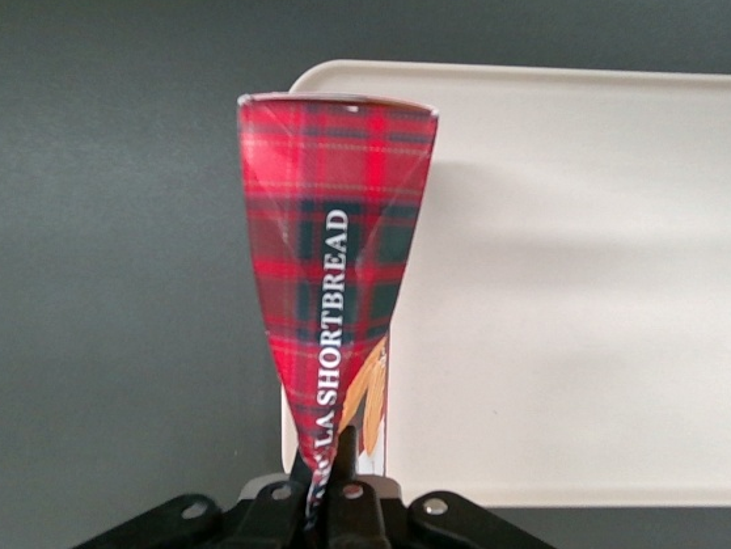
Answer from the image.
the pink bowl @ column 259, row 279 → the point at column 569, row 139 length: can't see any pink bowl
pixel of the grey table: column 85, row 281
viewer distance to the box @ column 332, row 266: 4 in
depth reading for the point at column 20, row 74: 11 in
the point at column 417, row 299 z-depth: 12 in
